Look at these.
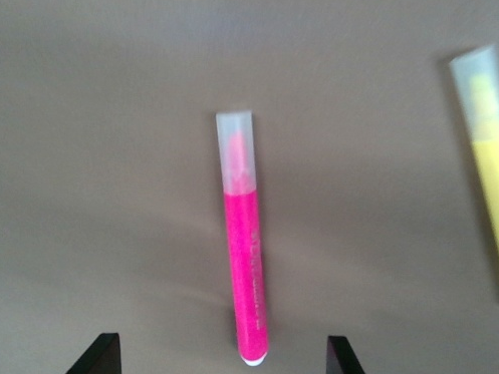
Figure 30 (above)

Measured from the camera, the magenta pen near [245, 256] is 18.4 cm away.
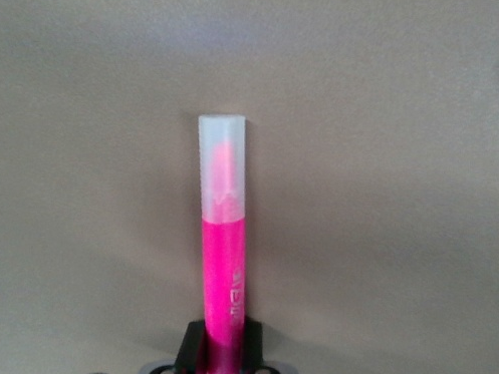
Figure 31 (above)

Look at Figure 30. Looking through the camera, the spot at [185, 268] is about 19.8 cm away.
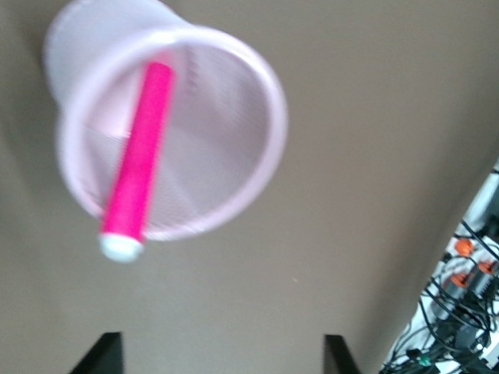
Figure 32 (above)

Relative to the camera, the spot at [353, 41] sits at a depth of 29.4 cm.
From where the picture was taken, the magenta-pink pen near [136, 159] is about 14.0 cm away.
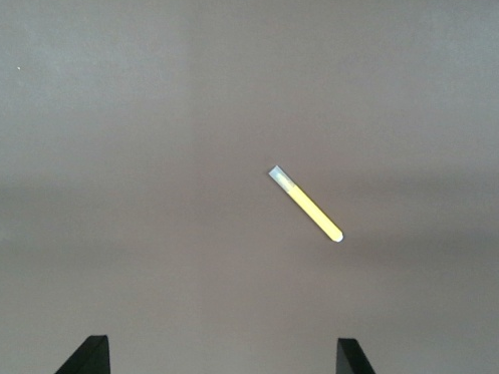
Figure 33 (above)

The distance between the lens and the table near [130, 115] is 50.0 cm.
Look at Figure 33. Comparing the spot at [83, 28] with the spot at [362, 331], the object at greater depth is the spot at [362, 331].
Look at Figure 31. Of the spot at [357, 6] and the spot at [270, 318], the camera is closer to the spot at [357, 6].
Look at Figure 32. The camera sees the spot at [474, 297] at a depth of 71.6 cm.
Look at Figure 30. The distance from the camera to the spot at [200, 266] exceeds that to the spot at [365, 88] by 3.3 cm.
